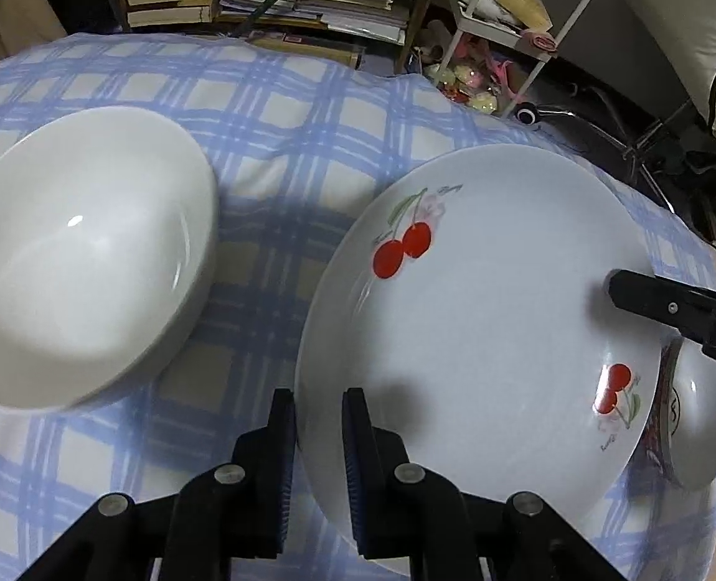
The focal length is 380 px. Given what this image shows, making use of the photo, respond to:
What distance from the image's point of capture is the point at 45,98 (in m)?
0.181

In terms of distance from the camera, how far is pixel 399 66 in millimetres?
812

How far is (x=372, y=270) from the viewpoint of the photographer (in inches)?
5.53

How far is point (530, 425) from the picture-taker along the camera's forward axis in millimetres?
158

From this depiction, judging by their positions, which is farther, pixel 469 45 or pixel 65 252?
pixel 469 45

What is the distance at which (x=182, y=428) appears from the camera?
0.142 m

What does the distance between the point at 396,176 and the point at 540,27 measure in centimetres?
57.9

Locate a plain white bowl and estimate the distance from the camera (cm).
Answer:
(78, 258), 15.3 cm

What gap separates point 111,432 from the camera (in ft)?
0.454

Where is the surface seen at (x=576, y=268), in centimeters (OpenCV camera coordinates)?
(10.7, -1.1, 16.7)

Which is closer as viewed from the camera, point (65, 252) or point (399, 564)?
point (399, 564)

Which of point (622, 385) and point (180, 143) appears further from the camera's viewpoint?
point (622, 385)

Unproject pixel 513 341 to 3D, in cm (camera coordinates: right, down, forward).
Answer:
(7.0, 2.2, 16.2)

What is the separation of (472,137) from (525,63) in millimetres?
1043

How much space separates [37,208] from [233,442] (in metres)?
0.146

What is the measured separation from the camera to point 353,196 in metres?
0.198

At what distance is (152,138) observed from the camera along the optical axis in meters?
0.136

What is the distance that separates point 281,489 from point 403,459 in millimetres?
31
